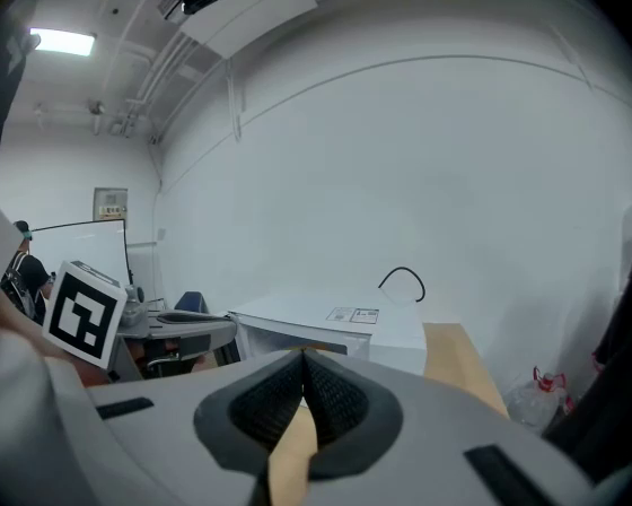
Operator: For this image, determine the depth of the spot at pixel column 326, row 158. Use a full sentence.
Robot: The distance between the lens and the spot at pixel column 326, row 158 is 80.3 centimetres.
Operator: Between the spot at pixel column 314, row 212 and the spot at pixel column 462, row 272, which is further from where the shot was taken? Use a full sentence.
Robot: As for the spot at pixel column 462, row 272 and the spot at pixel column 314, row 212, the farther away is the spot at pixel column 314, row 212.
Operator: Of the spot at pixel column 394, row 304 and the spot at pixel column 332, row 245, is the latter farther from the camera?
Robot: yes
